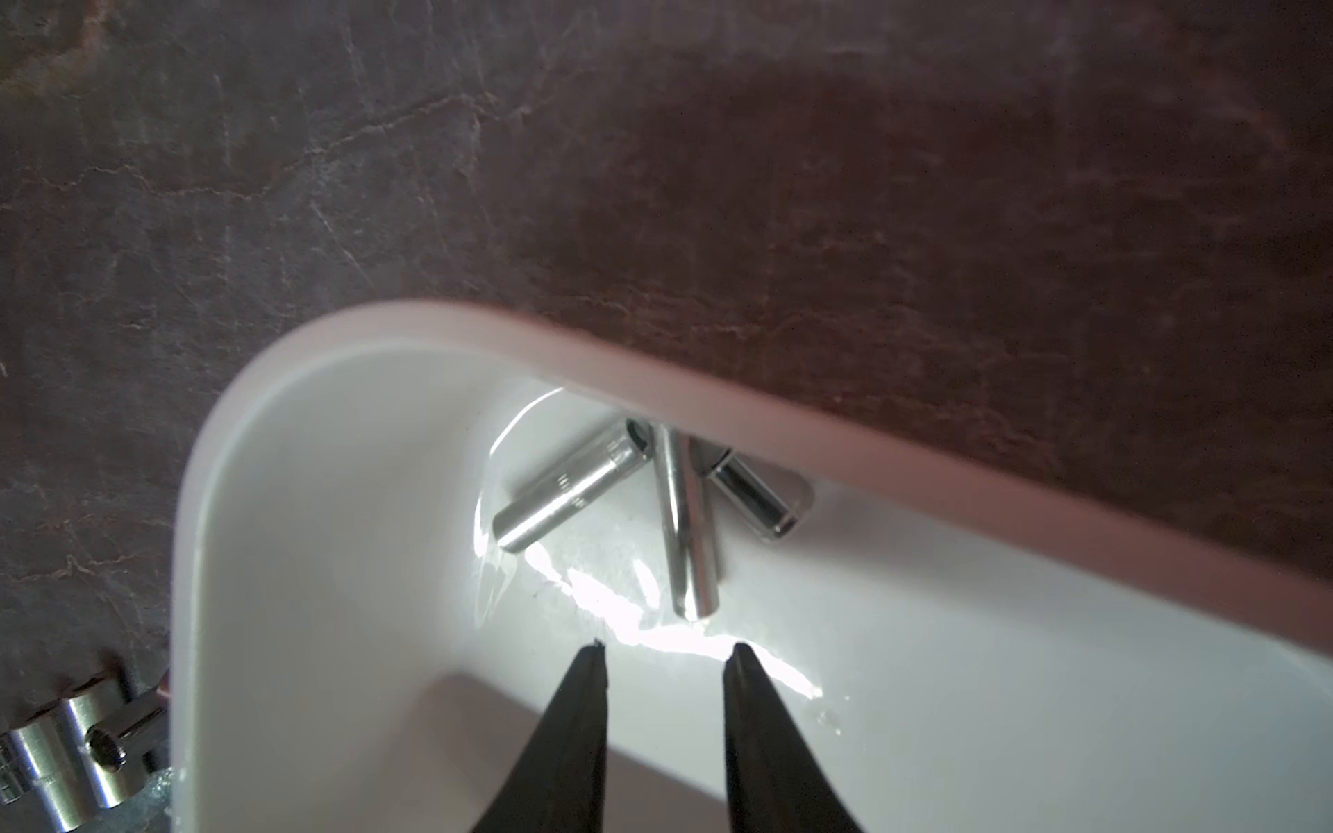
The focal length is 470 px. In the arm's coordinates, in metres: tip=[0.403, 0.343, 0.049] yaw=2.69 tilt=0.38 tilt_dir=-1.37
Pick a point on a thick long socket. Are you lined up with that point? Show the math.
Thick long socket: pixel (570, 490)
Spot straight below the gripper: (685, 602)
Error right in the picture ≈ -0.031 m
Error up in the picture ≈ 0.026 m
Picture right, in the arm's axes = (cos(yaw), sin(yaw)) = (cos(2.69), sin(2.69)) = (-0.900, 0.436)
Picture up, in the arm's axes = (-sin(yaw), cos(yaw)) = (-0.436, -0.900)
Move = error right * picture right + error up * picture up = -0.031 * (-0.900, 0.436) + 0.026 * (-0.436, -0.900) = (0.017, -0.037) m
New position = tip + move = (0.403, 0.343) + (0.017, -0.037) = (0.420, 0.306) m
Length of the move = sqrt(0.017^2 + (-0.037)^2) = 0.041 m
Lined up (within 0.02 m)? 0.041 >= 0.02, so no
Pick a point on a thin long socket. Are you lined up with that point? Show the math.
Thin long socket: pixel (689, 533)
Spot straight below the gripper: (685, 602)
Error right in the picture ≈ 0.001 m
Error up in the picture ≈ 0.018 m
Picture right, in the arm's axes = (cos(yaw), sin(yaw)) = (cos(2.69), sin(2.69)) = (-0.900, 0.436)
Picture up, in the arm's axes = (-sin(yaw), cos(yaw)) = (-0.436, -0.900)
Move = error right * picture right + error up * picture up = 0.001 * (-0.900, 0.436) + 0.018 * (-0.436, -0.900) = (-0.009, -0.016) m
New position = tip + move = (0.403, 0.343) + (-0.009, -0.016) = (0.394, 0.327) m
Length of the move = sqrt((-0.009)^2 + (-0.016)^2) = 0.018 m
Lined up (within 0.02 m)? 0.018 < 0.02, so yes
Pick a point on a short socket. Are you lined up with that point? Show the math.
Short socket: pixel (750, 497)
Spot straight below the gripper: (685, 602)
Error right in the picture ≈ 0.015 m
Error up in the picture ≈ 0.028 m
Picture right, in the arm's axes = (cos(yaw), sin(yaw)) = (cos(2.69), sin(2.69)) = (-0.900, 0.436)
Picture up, in the arm's axes = (-sin(yaw), cos(yaw)) = (-0.436, -0.900)
Move = error right * picture right + error up * picture up = 0.015 * (-0.900, 0.436) + 0.028 * (-0.436, -0.900) = (-0.026, -0.019) m
New position = tip + move = (0.403, 0.343) + (-0.026, -0.019) = (0.377, 0.324) m
Length of the move = sqrt((-0.026)^2 + (-0.019)^2) = 0.032 m
Lined up (within 0.02 m)? 0.032 >= 0.02, so no
